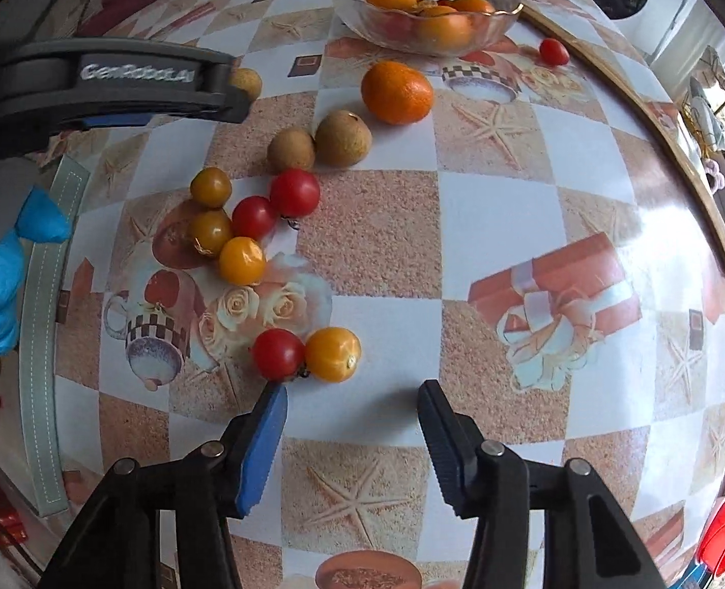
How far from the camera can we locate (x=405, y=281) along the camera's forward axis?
5.24 inches

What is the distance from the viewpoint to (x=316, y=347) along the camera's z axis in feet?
0.374

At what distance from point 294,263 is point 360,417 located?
0.241ft

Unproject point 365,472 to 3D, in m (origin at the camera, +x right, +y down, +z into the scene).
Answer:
(0.002, 0.076, 0.119)

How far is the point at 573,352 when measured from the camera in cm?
12.0

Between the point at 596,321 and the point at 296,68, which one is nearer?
the point at 596,321

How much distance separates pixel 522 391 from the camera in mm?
119

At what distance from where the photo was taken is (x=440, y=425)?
0.088 meters

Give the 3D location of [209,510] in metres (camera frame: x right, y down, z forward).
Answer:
(-0.032, 0.046, 0.049)

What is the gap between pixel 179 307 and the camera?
0.463ft

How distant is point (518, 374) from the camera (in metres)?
0.121

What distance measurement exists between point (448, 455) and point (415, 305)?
67 mm

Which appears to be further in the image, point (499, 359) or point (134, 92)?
point (499, 359)

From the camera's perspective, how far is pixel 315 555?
11.1cm

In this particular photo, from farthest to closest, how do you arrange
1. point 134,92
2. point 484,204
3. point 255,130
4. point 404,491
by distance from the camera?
point 255,130 > point 484,204 > point 404,491 > point 134,92

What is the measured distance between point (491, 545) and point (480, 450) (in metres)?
0.032

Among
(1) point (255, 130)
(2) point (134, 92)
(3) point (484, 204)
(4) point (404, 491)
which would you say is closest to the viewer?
(2) point (134, 92)

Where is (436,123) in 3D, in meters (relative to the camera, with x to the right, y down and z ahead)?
(0.040, -0.092, 0.148)

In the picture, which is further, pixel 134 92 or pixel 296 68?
pixel 296 68

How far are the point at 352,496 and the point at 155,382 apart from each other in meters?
0.115

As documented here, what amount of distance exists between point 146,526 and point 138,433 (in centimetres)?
11.9

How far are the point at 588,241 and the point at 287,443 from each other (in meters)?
0.176

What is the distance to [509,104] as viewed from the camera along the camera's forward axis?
0.486ft
